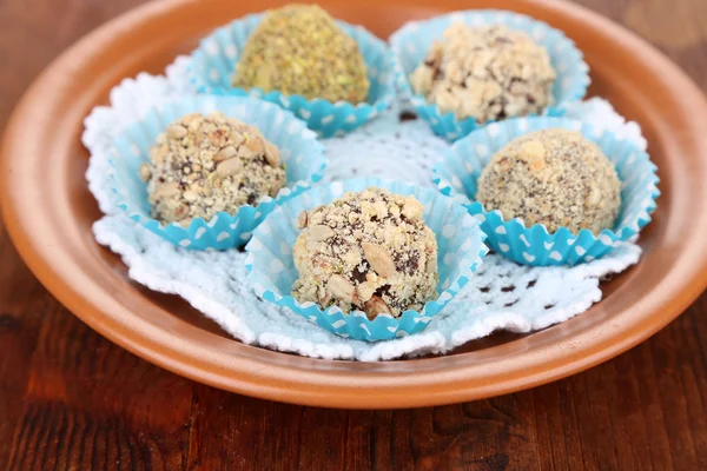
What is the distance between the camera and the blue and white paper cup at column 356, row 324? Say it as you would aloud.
Two hundred ninety-five millimetres.
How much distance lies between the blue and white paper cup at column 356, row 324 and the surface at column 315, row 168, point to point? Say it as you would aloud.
Sixty millimetres.
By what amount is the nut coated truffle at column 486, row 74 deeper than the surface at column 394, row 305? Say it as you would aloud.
Sixty millimetres.
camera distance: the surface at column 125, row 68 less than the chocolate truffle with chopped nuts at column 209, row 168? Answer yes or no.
No.
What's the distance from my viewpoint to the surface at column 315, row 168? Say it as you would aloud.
Three hundred thirty-eight millimetres.
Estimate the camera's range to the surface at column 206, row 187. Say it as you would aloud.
Three hundred twenty-four millimetres.
